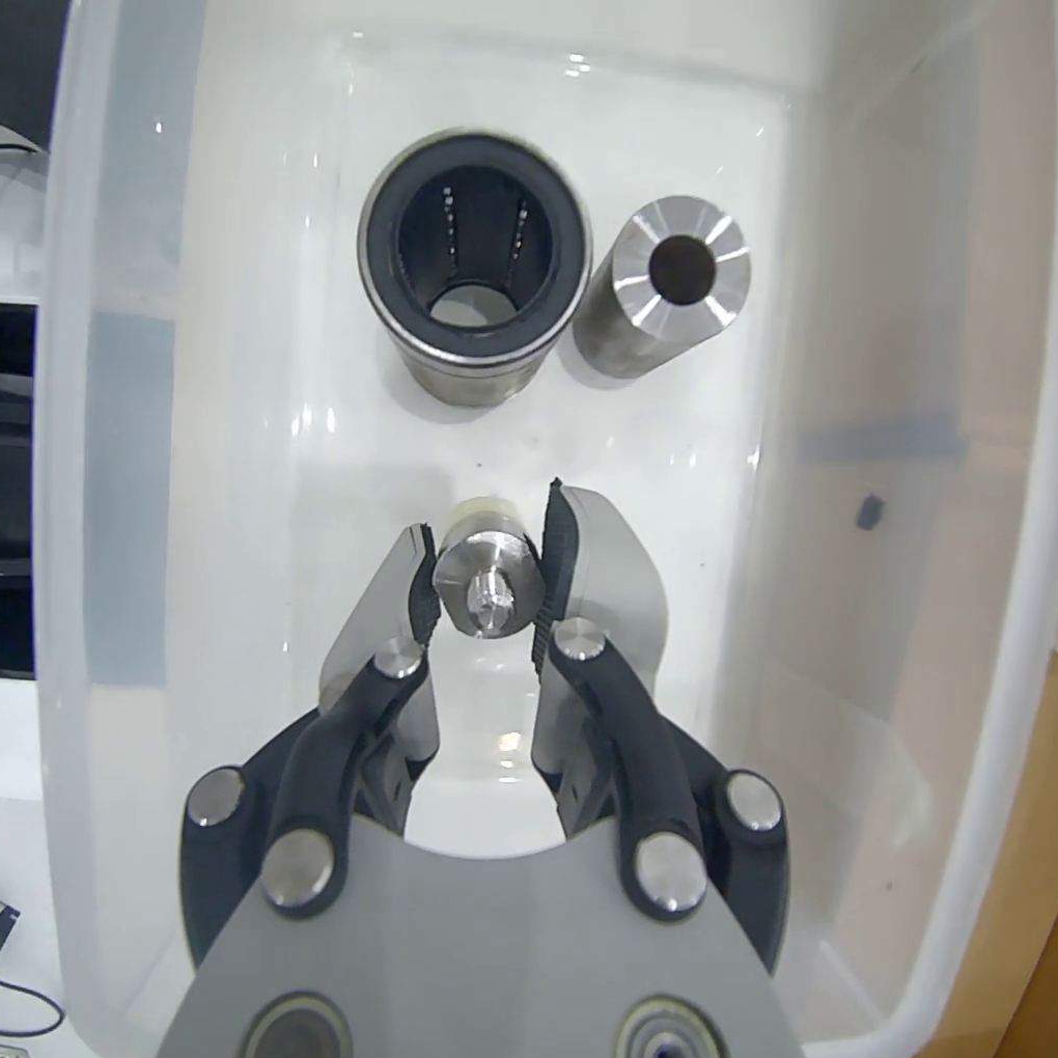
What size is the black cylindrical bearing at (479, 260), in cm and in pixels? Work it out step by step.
Actual span ~ 5.3 cm
Endpoints: (413, 147), (540, 363)
Span in pixels = sqrt((540 - 413)**2 + (363 - 147)**2) = 251 px
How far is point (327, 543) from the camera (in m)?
0.180
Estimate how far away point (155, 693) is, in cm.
18.1
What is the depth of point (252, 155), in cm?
16.2
